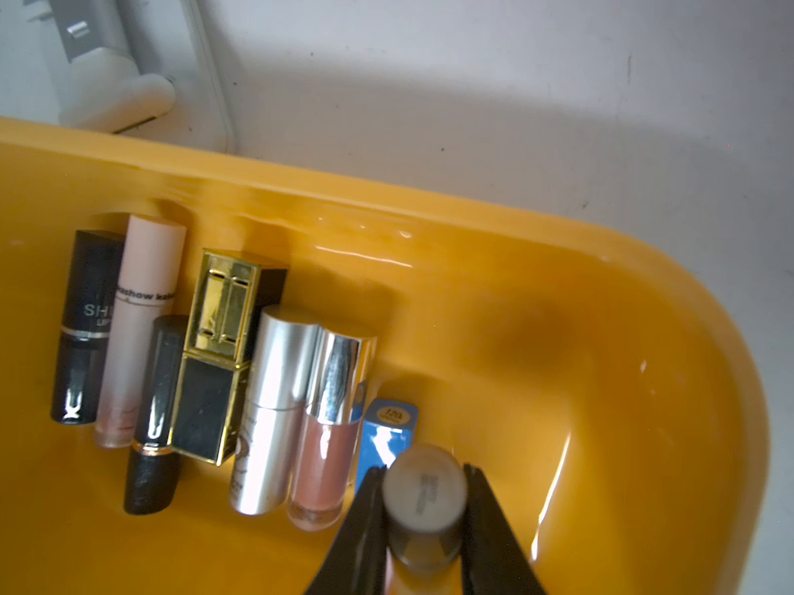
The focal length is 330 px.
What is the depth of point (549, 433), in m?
0.137
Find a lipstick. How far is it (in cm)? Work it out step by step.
Location: (99, 246)
Endpoints: (70, 424), (101, 230)
Apparent size = √((101 − 70)² + (424 − 230)²) = 196 px
Actual size ≈ 7.6 cm
Depth = focal length × actual size / apparent size = 330 × 7.6 / 196 = 12.8 cm
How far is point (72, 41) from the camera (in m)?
0.116
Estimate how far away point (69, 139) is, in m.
0.078
